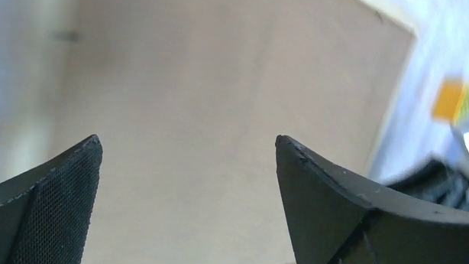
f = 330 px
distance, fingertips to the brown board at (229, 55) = 0.106m.
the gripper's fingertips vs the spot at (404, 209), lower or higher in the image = Higher.
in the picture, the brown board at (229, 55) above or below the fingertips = Above.
